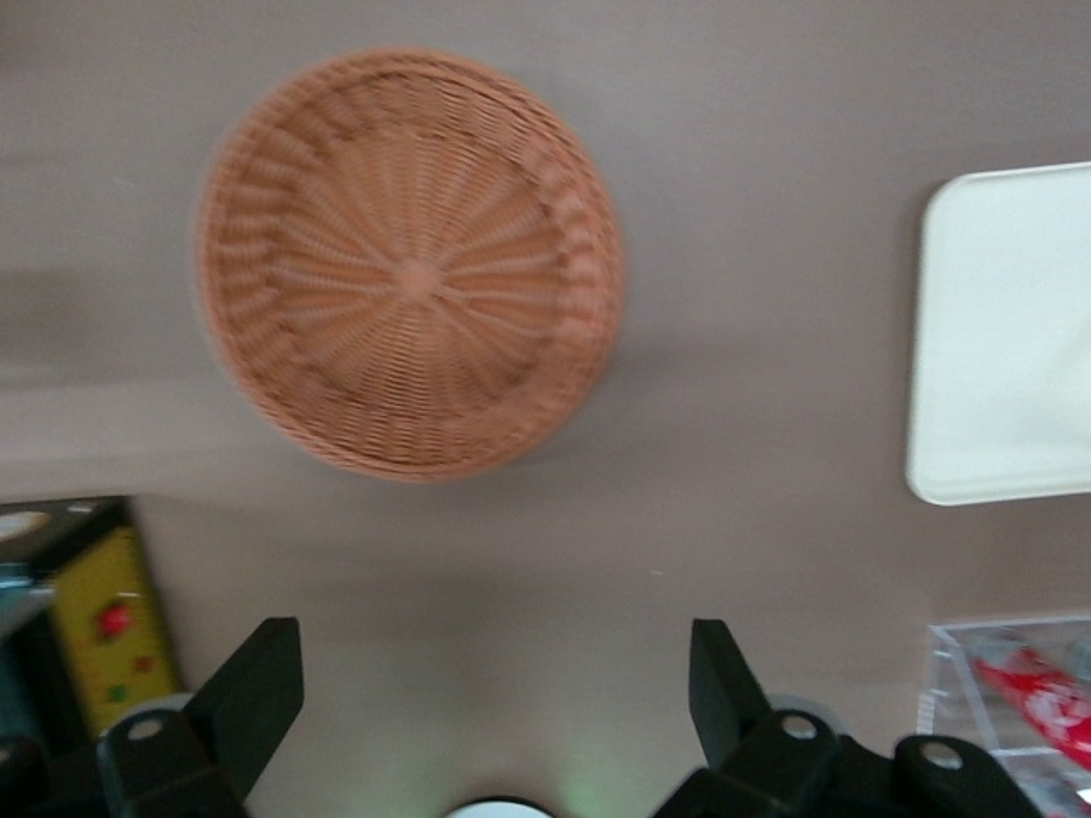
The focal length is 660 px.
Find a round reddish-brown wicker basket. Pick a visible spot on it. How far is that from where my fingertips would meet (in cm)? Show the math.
Where the fingertips would meet: at (501, 629), depth ≈ 16.3 cm
Round reddish-brown wicker basket: at (415, 280), depth ≈ 49.8 cm
Forward = object depth - fingertip depth = 49.8 - 16.3 = 33.5 cm
Right of the fingertips ≈ -9.0 cm
Down from the fingertips ≈ -15.6 cm
Distance = √(forward² + right² + down²) = √(33.5² + (-9.0)² + (-15.6)²) = 38.0 cm
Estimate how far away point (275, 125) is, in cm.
43.4
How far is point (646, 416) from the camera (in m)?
0.542
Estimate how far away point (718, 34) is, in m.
0.460
